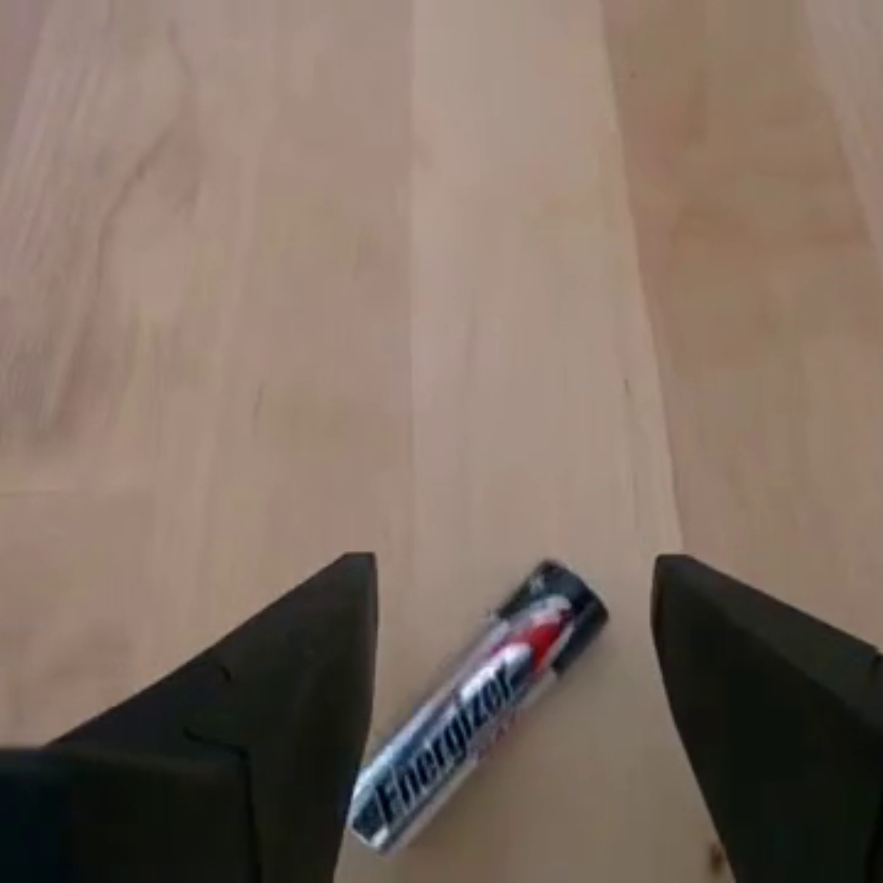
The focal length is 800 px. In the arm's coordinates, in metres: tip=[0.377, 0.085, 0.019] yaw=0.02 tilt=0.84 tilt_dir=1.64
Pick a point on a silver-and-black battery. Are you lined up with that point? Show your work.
Silver-and-black battery: at (477, 707)
Where the gripper would land if lowered vertically: (528, 620)
Offset right in the picture ≈ -0.008 m
Offset up in the picture ≈ -0.013 m
Picture right, in the arm's axes = (cos(yaw), sin(yaw)) = (cos(0.02), sin(0.02)) = (1.000, 0.020)
Picture up, in the arm's axes = (-sin(yaw), cos(yaw)) = (-0.020, 1.000)
Move = offset right × picture right + offset up × picture up = -0.008 × (1.000, 0.020) + (-0.013) × (-0.020, 1.000) = (-0.008, -0.013) m
Goal = tip + move = (0.377, 0.085) + (-0.008, -0.013) = (0.369, 0.072) m
Length of the move = √((-0.008)² + (-0.013)²) = 0.015 m
Lined up (within 0.02 m)? 0.015 < 0.02, so yes
